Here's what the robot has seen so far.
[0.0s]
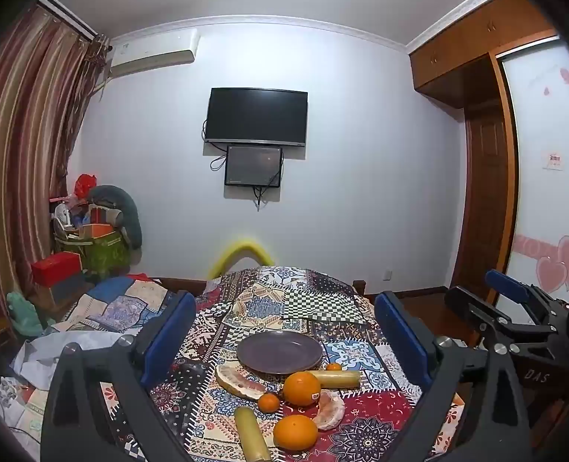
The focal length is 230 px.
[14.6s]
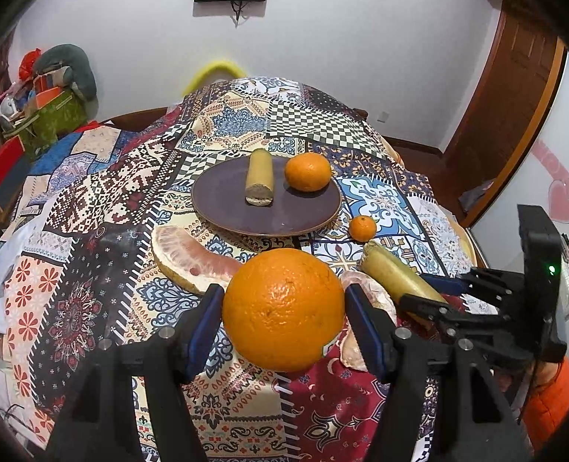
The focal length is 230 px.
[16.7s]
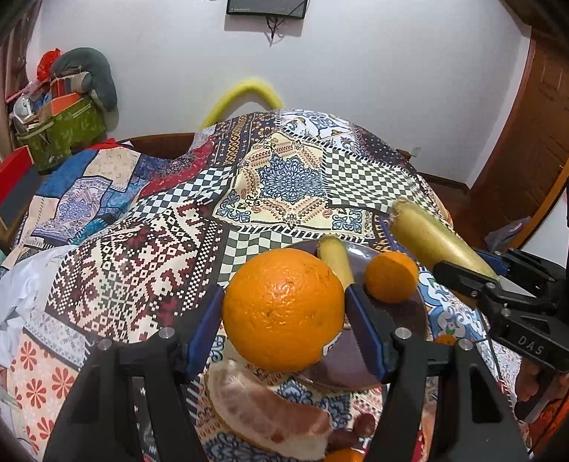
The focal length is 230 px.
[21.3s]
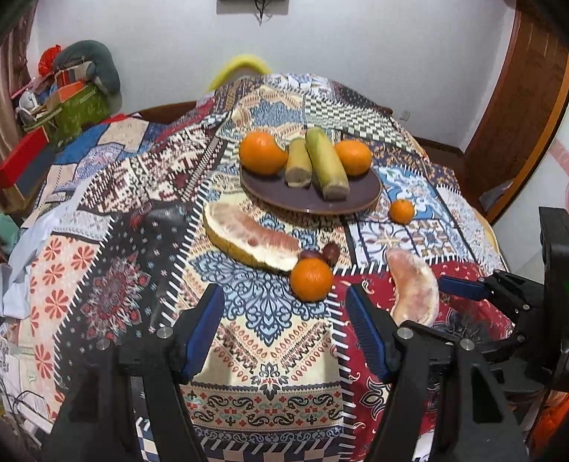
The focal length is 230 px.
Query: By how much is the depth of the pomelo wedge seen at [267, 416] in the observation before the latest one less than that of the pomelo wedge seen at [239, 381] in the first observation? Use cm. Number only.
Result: 22.1
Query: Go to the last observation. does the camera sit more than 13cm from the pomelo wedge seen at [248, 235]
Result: yes
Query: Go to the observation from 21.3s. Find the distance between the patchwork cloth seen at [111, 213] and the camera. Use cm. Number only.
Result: 25.2
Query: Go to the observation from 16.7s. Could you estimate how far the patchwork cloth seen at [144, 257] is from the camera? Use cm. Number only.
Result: 22.0
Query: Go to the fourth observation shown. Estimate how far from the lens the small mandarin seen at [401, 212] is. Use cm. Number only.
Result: 25.8
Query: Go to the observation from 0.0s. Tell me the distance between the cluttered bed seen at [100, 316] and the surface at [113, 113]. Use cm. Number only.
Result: 171.7
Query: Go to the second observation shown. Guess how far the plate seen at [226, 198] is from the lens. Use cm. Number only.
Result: 28.3
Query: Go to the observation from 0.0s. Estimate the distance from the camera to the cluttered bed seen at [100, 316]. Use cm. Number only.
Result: 64.2
